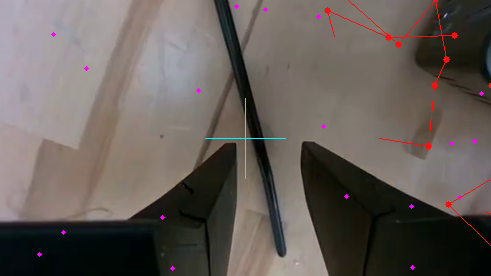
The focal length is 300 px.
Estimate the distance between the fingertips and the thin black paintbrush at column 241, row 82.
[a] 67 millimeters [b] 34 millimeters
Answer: b
